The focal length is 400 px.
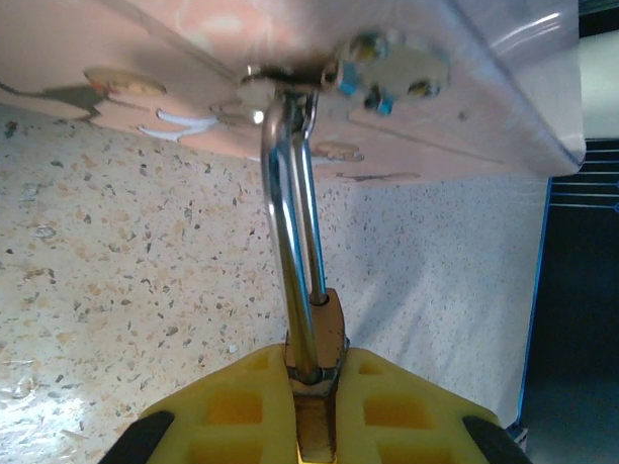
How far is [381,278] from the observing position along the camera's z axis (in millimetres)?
244

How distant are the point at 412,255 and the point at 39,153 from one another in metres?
0.224

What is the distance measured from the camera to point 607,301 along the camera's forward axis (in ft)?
1.916

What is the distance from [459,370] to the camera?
0.364 m

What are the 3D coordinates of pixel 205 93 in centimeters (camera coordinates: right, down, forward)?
(-2.0, -2.6, 7.5)

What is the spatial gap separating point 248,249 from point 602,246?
25.60 inches

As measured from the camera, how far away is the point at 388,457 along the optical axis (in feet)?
0.192

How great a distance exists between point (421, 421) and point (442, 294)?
0.272m

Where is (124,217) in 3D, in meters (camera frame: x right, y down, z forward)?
(-0.057, -0.004, 0.122)

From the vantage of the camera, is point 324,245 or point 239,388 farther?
point 324,245

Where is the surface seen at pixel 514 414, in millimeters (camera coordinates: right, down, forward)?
(291, 260, 555)

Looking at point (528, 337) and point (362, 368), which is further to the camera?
point (528, 337)

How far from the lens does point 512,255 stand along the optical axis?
0.470 meters

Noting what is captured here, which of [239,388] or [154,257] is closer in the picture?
[239,388]

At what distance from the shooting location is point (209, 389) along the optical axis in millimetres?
70

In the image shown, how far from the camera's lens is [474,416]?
6.2 centimetres

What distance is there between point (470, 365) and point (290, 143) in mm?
390

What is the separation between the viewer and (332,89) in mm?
65

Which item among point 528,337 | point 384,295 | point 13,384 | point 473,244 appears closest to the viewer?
point 13,384

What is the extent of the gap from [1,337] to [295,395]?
83 mm

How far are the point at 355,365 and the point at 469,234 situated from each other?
0.305 m

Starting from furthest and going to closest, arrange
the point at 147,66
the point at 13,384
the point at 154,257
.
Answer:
1. the point at 154,257
2. the point at 13,384
3. the point at 147,66

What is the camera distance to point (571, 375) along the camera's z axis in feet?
1.951
